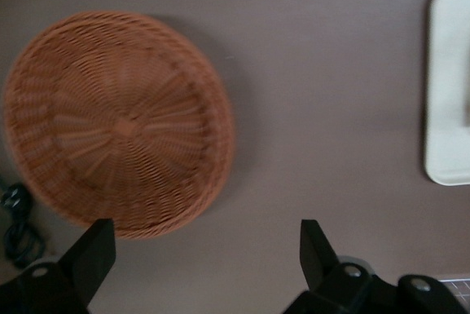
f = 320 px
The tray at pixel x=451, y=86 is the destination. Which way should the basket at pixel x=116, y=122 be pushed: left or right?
Right.

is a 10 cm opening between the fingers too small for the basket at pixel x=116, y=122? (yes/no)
Yes.

